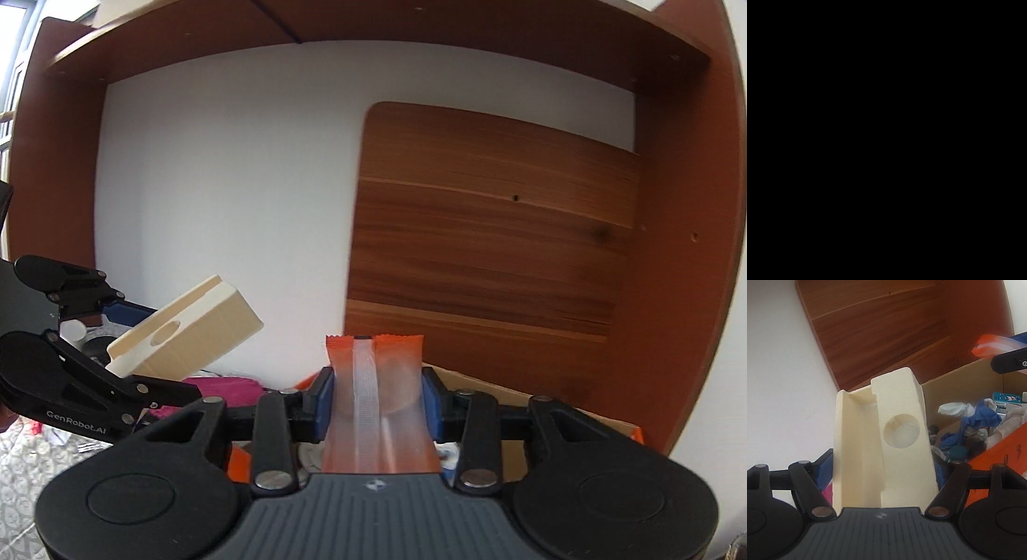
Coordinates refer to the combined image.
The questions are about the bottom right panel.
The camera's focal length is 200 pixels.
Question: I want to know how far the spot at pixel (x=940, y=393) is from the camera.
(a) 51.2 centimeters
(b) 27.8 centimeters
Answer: (b)

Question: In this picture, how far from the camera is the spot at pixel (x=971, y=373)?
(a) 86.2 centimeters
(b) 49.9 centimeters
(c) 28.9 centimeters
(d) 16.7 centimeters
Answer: (c)

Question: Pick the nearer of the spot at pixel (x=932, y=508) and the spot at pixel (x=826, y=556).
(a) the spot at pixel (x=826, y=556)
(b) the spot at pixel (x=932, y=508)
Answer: (a)

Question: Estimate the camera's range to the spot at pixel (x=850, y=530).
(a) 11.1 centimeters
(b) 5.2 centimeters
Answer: (b)

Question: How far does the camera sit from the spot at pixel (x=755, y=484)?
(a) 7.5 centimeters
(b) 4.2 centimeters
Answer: (a)

